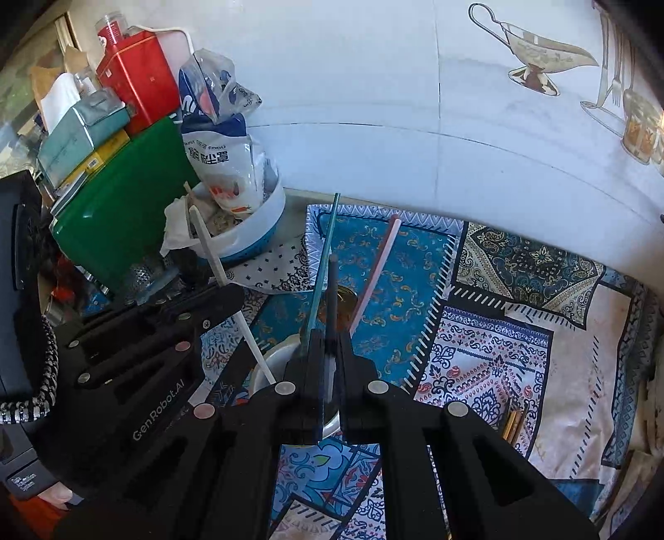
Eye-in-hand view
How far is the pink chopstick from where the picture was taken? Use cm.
15.6 cm
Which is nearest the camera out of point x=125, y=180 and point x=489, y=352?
point x=489, y=352
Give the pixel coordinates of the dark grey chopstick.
x=332, y=291
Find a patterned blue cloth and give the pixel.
x=489, y=332
